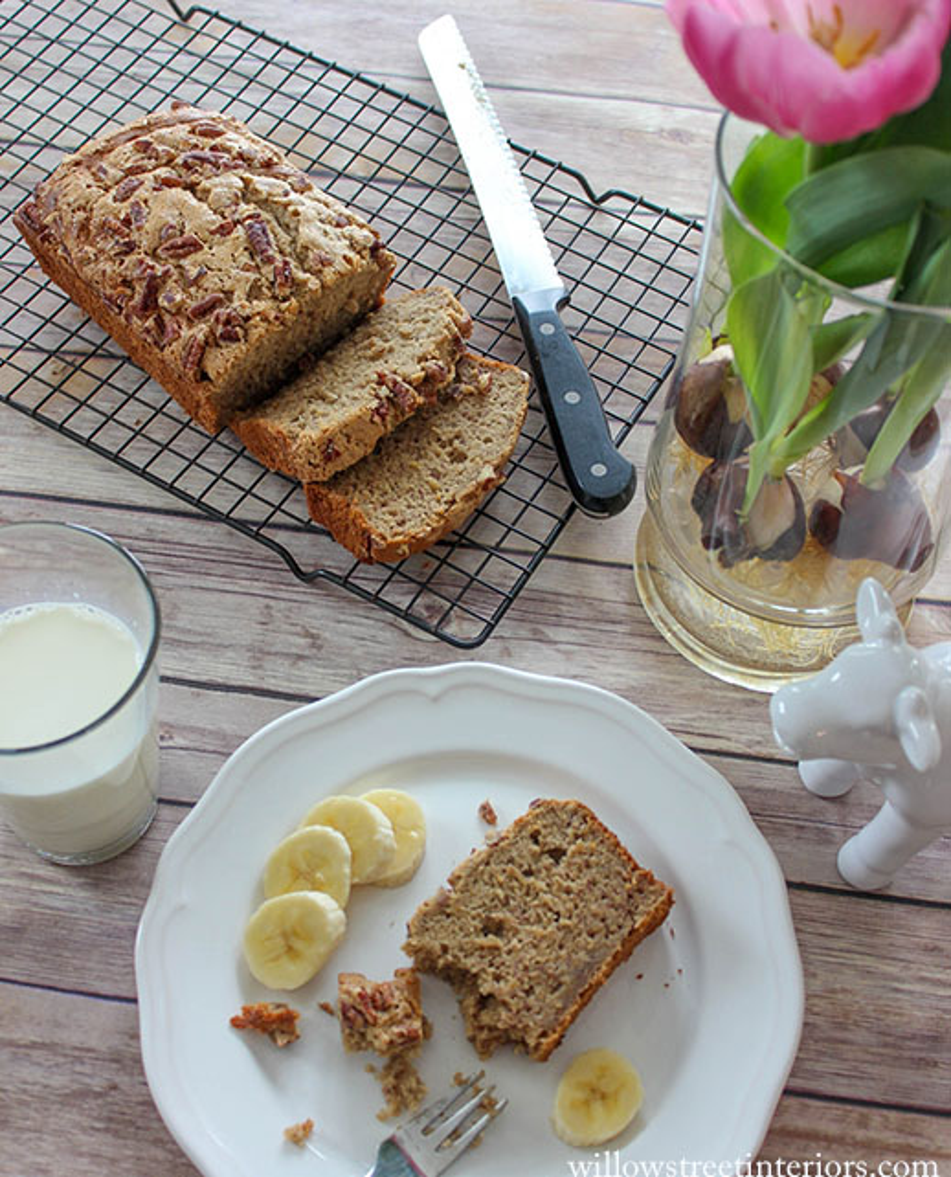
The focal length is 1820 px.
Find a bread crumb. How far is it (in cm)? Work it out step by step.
Pixel: (386, 1032)
Edges: (362, 974), (408, 1109)
Span in the image = √((408 − 362)² + (1109 − 974)²) = 143 px
True span ≈ 4.9 cm
Depth = focal length × true span / span in the image = 1820 × 4.9 / 143 = 62.4 cm
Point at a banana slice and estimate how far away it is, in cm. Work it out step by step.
Pixel: (292, 937)
Edges: (254, 974), (335, 900)
Span in the image = √((335 − 254)² + (974 − 900)²) = 110 px
True span ≈ 3.8 cm
Depth = focal length × true span / span in the image = 1820 × 3.8 / 110 = 62.9 cm
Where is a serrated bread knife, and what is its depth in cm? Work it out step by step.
Pixel: (529, 278)
Edges: (437, 21), (610, 513)
Span in the image = √((610 − 437)² + (513 − 21)²) = 522 px
True span ≈ 22.6 cm
Depth = focal length × true span / span in the image = 1820 × 22.6 / 522 = 78.8 cm
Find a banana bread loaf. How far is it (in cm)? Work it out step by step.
Pixel: (202, 254)
Edges: (44, 180), (349, 324)
Span in the image = √((349 − 44)² + (324 − 180)²) = 337 px
True span ≈ 13.8 cm
Depth = focal length × true span / span in the image = 1820 × 13.8 / 337 = 74.5 cm
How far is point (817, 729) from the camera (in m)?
0.58
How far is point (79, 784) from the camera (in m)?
0.63
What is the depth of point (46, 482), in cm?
76.5
